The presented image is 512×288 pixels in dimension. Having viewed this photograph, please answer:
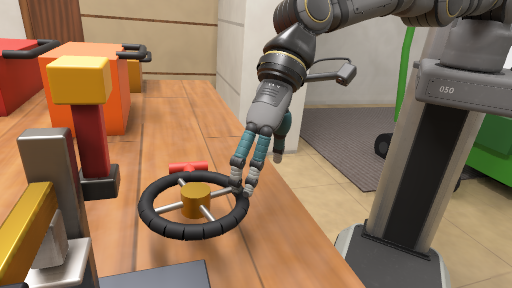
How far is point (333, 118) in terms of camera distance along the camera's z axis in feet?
11.079

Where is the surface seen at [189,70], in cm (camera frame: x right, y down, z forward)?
(-63.1, -69.8, 279.2)

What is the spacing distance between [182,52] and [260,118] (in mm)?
2601

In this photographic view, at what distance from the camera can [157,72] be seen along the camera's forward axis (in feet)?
8.894

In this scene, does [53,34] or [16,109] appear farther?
[53,34]

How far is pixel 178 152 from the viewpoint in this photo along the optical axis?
58.1cm

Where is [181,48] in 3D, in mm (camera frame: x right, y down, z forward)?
(-681, -874, 2690)

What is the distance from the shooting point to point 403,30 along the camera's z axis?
3.873m

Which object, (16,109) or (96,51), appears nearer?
(96,51)

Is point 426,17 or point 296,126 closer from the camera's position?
point 426,17

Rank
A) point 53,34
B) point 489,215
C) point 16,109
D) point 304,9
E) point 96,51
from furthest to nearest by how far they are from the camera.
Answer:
point 53,34 > point 489,215 > point 16,109 > point 96,51 > point 304,9

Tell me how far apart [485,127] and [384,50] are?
2.204 m

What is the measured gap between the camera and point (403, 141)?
102.1cm

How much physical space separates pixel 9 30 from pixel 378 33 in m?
3.962

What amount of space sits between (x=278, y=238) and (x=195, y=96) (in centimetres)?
67.9

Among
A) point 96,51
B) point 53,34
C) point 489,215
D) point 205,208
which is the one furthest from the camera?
point 53,34

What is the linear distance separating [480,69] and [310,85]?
124.63 inches

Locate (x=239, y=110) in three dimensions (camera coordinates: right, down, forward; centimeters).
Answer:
(-12.1, -24.5, 215.4)

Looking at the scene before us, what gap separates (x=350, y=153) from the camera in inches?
99.13

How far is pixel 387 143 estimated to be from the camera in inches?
95.24

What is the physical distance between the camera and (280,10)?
0.390 meters

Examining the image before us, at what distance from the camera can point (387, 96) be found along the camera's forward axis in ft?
13.920

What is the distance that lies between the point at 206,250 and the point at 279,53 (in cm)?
25.4
